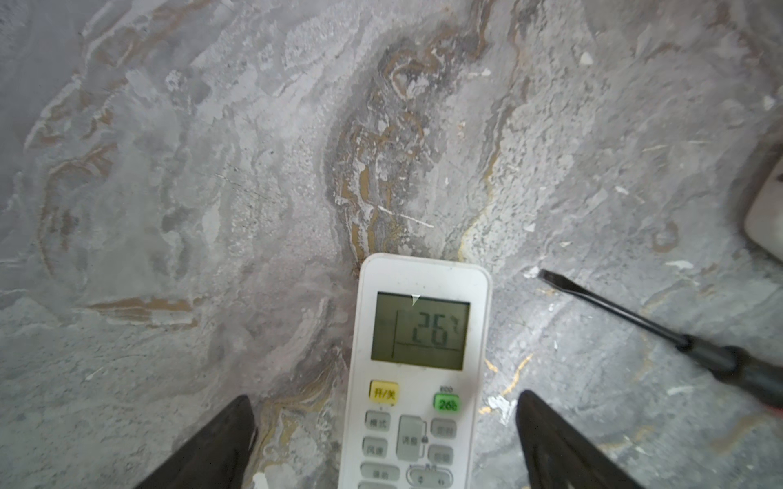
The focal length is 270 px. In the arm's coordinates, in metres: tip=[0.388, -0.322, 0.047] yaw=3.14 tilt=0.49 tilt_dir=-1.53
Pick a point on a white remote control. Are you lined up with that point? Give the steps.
White remote control: at (422, 304)
Going straight down, the gripper lands at: (381, 384)
Gap right in the picture: about 0.017 m
Gap up in the picture: about 0.031 m
Picture right, in the arm's axes = (cos(yaw), sin(yaw)) = (cos(3.14), sin(3.14)) = (-1.000, 0.002)
Picture up, in the arm's axes = (-sin(yaw), cos(yaw)) = (-0.002, -1.000)
Move = gap right * picture right + gap up * picture up = 0.017 * (-1.000, 0.002) + 0.031 * (-0.002, -1.000) = (-0.017, -0.031) m
New position = tip + move = (0.388, -0.322) + (-0.017, -0.031) = (0.371, -0.353) m
Length of the move = sqrt((-0.017)^2 + (-0.031)^2) = 0.035 m
Lined up (within 0.02 m)? 0.035 >= 0.02, so no
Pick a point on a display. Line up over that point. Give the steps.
Display: at (420, 331)
Going straight down, the gripper lands at: (381, 384)
Gap right in the picture: about 0.016 m
Gap up in the picture: about 0.020 m
Picture right, in the arm's axes = (cos(yaw), sin(yaw)) = (cos(3.14), sin(3.14)) = (-1.000, 0.002)
Picture up, in the arm's axes = (-sin(yaw), cos(yaw)) = (-0.002, -1.000)
Move = gap right * picture right + gap up * picture up = 0.016 * (-1.000, 0.002) + 0.020 * (-0.002, -1.000) = (-0.016, -0.020) m
New position = tip + move = (0.388, -0.322) + (-0.016, -0.020) = (0.372, -0.342) m
Length of the move = sqrt((-0.016)^2 + (-0.020)^2) = 0.026 m
Lined up already (within 0.02 m)? 0.026 >= 0.02, so no
